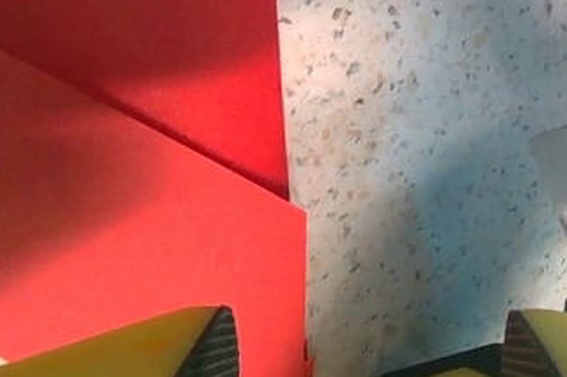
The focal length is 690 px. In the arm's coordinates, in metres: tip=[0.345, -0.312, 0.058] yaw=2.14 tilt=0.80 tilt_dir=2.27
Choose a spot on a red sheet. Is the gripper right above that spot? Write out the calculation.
Red sheet: at (50, 220)
Where the gripper would land: (192, 214)
Gap right in the picture ≈ -0.024 m
Gap up in the picture ≈ 0.009 m
Picture right, in the arm's axes = (cos(yaw), sin(yaw)) = (cos(2.14), sin(2.14)) = (-0.539, 0.842)
Picture up, in the arm's axes = (-sin(yaw), cos(yaw)) = (-0.842, -0.539)
Move = gap right × picture right + gap up × picture up = -0.024 × (-0.539, 0.842) + 0.009 × (-0.842, -0.539) = (0.005, -0.025) m
New position = tip + move = (0.345, -0.312) + (0.005, -0.025) = (0.350, -0.337) m
Distance to move = √(0.005² + (-0.025)²) = 0.025 m
Lined up (within 0.02 m)? 0.025 ≥ 0.02, so no
